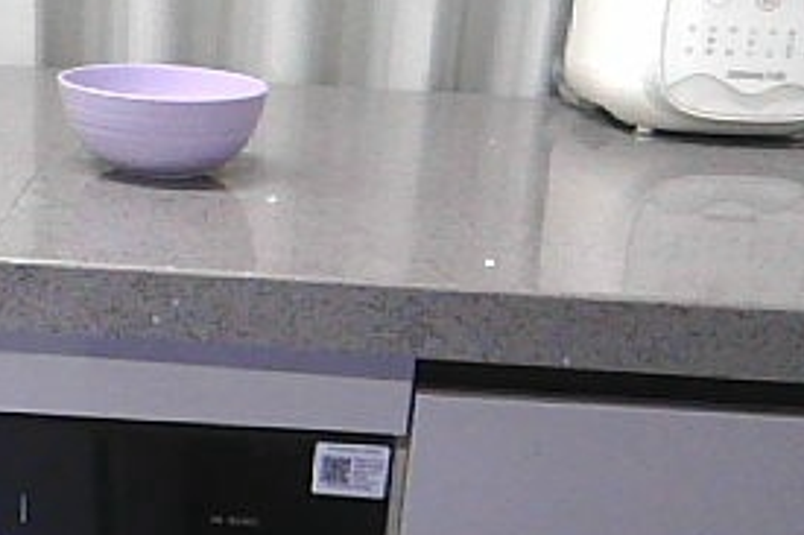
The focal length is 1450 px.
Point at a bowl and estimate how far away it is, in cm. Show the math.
Position in the image: (153, 118)
Edges: (68, 119), (258, 119)
Apparent span = 258 - 68 = 190 px
Actual span: about 11.8 cm
Depth = focal length * actual span / apparent span = 1450 * 11.8 / 190 = 90.1 cm
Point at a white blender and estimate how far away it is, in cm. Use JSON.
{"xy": [717, 1], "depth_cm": 108.9}
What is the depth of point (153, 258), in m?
0.76
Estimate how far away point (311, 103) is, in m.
1.23
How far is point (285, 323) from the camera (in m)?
0.74
